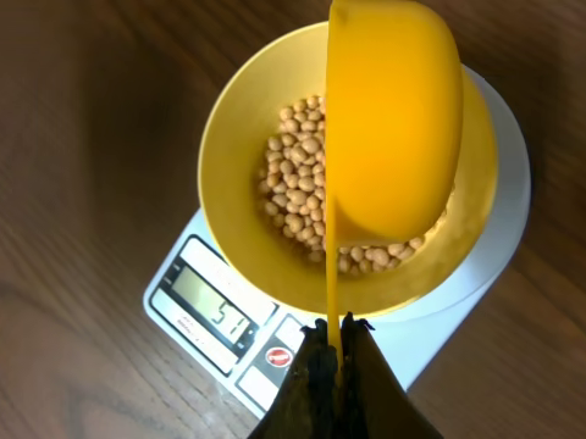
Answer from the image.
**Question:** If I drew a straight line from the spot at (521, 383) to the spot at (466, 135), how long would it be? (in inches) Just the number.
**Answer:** 5.9

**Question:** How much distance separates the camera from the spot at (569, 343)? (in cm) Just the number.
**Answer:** 20.2

